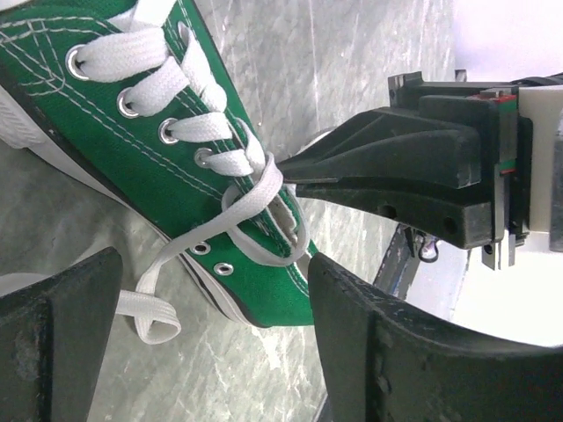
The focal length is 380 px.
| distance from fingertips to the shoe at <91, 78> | 8 centimeters |
